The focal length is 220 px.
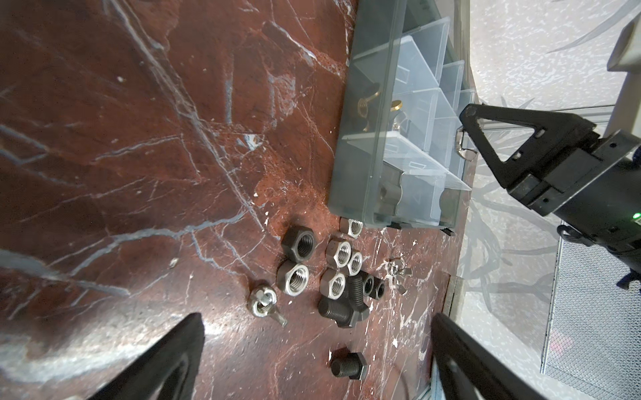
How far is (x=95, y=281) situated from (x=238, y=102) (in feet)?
0.356

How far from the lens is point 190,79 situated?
11.6 cm

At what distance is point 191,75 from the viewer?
0.117 meters

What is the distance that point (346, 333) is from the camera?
0.844ft

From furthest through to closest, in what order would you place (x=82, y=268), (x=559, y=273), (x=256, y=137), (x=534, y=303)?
1. (x=534, y=303)
2. (x=559, y=273)
3. (x=256, y=137)
4. (x=82, y=268)

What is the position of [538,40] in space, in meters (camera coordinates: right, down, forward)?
(0.446, -0.304, 0.458)

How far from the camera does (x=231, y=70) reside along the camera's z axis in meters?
0.130

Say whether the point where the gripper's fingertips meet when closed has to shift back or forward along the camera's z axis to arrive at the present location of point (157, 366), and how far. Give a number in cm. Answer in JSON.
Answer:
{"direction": "back", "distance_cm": 2.6}

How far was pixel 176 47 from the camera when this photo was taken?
0.110 metres

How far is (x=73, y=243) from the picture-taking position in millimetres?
93

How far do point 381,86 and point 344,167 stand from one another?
0.210 feet

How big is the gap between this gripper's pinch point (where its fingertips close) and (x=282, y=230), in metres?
0.088

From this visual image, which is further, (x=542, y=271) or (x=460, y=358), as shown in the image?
(x=542, y=271)

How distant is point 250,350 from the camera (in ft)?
0.537

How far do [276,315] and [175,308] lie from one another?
65mm

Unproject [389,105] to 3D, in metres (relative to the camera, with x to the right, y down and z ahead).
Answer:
(0.052, -0.066, 0.168)

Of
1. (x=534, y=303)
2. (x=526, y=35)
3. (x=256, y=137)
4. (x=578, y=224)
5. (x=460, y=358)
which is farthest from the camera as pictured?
(x=534, y=303)

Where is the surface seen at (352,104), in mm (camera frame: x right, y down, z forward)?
(28, -76, 192)

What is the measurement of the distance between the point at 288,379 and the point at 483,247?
72.1cm

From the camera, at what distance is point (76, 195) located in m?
0.092

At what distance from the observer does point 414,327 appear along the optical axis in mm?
440

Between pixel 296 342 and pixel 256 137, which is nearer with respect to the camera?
pixel 256 137

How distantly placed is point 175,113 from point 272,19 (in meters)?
0.087

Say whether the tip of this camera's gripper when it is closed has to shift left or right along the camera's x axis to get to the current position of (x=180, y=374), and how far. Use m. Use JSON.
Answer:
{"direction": "left", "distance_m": 0.050}

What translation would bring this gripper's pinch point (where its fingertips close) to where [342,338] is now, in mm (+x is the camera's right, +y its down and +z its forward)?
(26, 96, 159)

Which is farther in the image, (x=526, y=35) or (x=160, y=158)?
(x=526, y=35)

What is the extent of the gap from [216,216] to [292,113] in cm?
8.7
